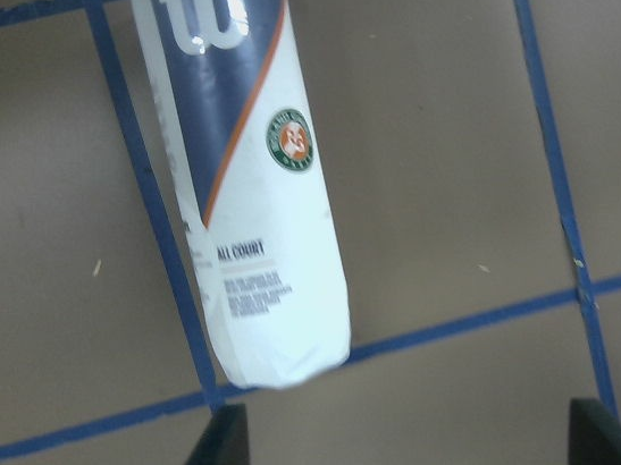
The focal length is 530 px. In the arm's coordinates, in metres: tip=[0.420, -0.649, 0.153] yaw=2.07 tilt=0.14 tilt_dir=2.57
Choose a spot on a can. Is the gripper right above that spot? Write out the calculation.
Can: at (244, 200)
Going straight down, the gripper lands at: (356, 310)
Error right in the picture ≈ -0.056 m
Error up in the picture ≈ 0.067 m
Picture right, in the arm's axes = (cos(yaw), sin(yaw)) = (cos(2.07), sin(2.07)) = (-0.479, 0.878)
Picture up, in the arm's axes = (-sin(yaw), cos(yaw)) = (-0.878, -0.479)
Move = error right × picture right + error up × picture up = -0.056 × (-0.479, 0.878) + 0.067 × (-0.878, -0.479) = (-0.032, -0.081) m
Target = tip + move = (0.420, -0.649) + (-0.032, -0.081) = (0.388, -0.730) m
Length of the move = √((-0.032)² + (-0.081)²) = 0.087 m
Lined up (within 0.02 m)? 0.087 ≥ 0.02, so no
